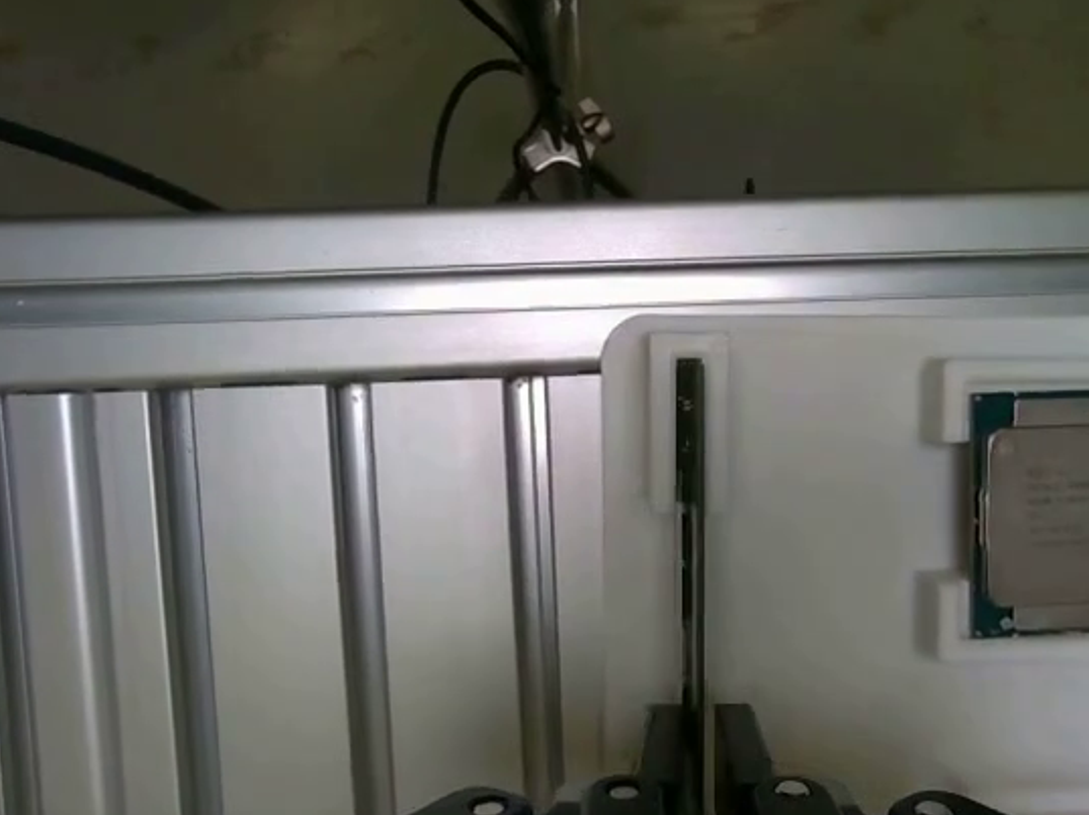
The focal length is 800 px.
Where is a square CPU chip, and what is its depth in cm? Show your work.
Position in the image: (1075, 470)
Opposite edges: (1076, 391), (1078, 630)
Size in the image = √((1078 - 1076)² + (630 - 391)²) = 239 px
True size ≈ 5.1 cm
Depth = focal length × true size / size in the image = 800 × 5.1 / 239 = 17.1 cm
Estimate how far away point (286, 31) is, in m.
1.006
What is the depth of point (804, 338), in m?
0.173
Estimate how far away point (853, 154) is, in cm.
102.3
